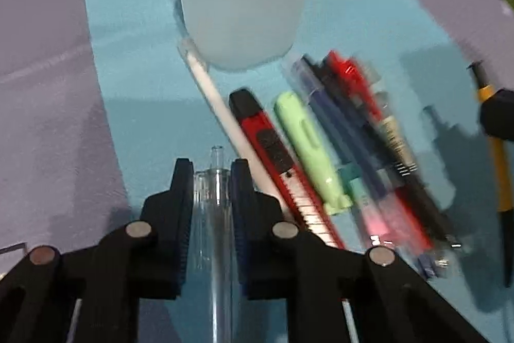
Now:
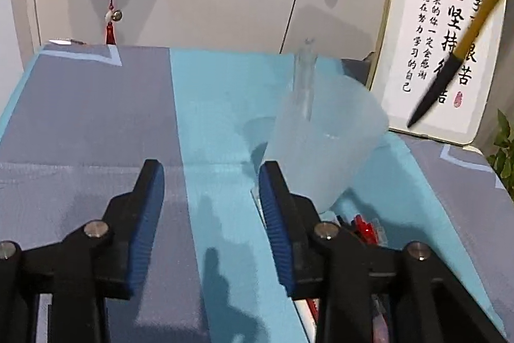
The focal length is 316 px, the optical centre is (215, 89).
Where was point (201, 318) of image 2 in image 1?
hidden
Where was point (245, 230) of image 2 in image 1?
[177, 99]
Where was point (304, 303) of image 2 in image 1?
[275, 187]
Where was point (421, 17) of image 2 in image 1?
out of view
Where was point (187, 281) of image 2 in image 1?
[111, 186]
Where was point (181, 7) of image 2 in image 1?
out of view
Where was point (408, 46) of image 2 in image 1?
out of view
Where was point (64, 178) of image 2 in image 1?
out of view
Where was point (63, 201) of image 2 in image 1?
out of view
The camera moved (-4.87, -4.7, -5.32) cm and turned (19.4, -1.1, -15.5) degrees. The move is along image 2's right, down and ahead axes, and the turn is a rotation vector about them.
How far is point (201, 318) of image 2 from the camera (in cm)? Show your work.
In image 1: hidden, so can't triangulate
Estimated depth ~ 16.0 cm
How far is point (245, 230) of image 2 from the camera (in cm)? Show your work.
In image 1: (177, 99)
Lens distortion: too large to triangulate
Estimated depth ~ 21.8 cm
